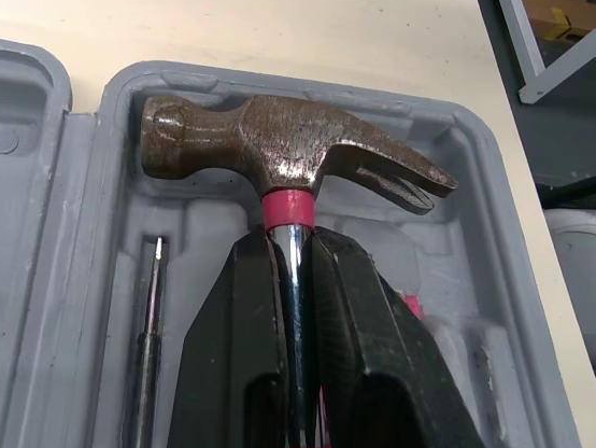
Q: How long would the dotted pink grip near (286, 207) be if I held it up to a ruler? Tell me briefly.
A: Around 1.2 cm long.
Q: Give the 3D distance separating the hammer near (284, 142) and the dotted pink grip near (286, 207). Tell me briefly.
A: roughly 1.6 cm
